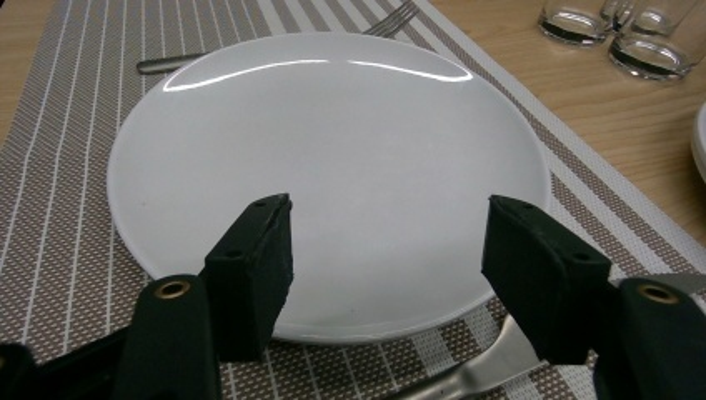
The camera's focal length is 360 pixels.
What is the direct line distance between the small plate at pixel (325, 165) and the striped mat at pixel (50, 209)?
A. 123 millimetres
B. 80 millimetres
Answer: A. 123 millimetres
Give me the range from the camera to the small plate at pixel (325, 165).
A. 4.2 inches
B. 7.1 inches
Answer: B. 7.1 inches
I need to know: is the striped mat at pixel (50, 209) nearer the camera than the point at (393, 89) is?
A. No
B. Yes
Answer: B. Yes
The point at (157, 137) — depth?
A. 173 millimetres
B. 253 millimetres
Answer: A. 173 millimetres
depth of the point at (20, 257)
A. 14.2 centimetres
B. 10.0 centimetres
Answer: A. 14.2 centimetres
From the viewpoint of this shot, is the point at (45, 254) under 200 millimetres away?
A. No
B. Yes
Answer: B. Yes
